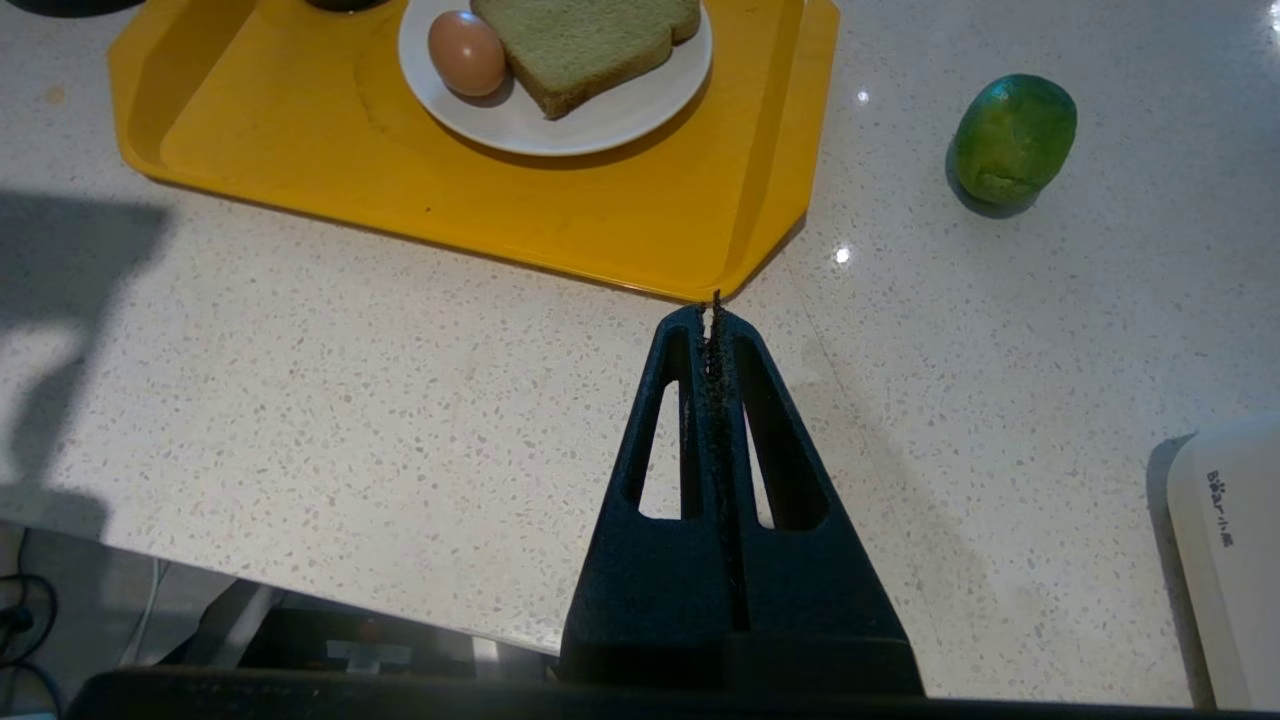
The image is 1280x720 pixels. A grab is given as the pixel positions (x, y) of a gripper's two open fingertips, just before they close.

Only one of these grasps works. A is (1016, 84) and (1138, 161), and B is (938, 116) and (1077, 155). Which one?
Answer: B

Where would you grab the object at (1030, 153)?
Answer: [[946, 108], [1071, 185]]

